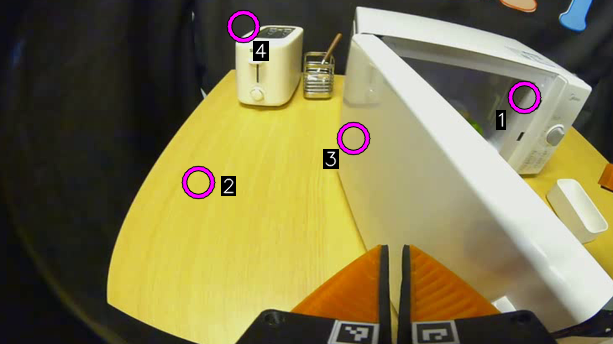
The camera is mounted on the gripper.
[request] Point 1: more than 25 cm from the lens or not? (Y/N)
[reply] Y.
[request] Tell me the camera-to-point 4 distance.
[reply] Around 65.8 cm.
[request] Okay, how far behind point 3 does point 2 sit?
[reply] My estimate is 10.2 cm.
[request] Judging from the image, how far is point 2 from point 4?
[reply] Just about 53.9 cm.
